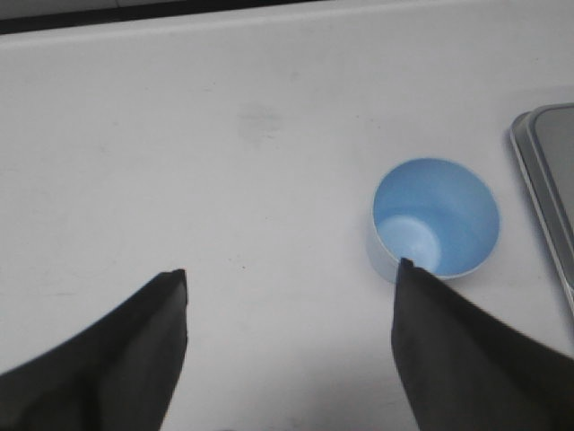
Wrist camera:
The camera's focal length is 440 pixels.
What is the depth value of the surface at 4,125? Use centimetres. ~37.8 centimetres.
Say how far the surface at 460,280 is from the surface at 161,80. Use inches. ~11.8 inches.
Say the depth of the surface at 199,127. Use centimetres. ~37.6 centimetres.
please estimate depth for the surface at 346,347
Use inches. ~12.1 inches.
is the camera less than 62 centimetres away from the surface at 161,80 Yes.
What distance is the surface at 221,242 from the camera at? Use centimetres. ~33.7 centimetres.
